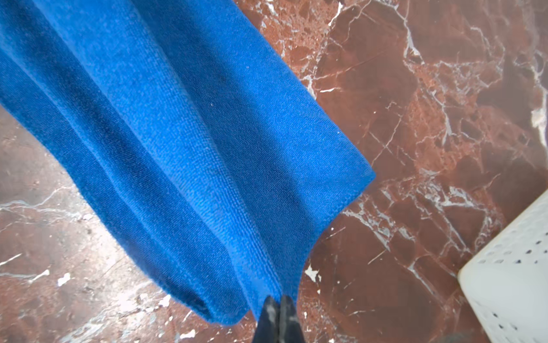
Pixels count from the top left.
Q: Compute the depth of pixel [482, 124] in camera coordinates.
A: ~22.5 centimeters
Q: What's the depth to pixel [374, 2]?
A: ~22.4 centimeters
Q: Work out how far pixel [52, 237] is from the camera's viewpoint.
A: ~15.0 centimeters
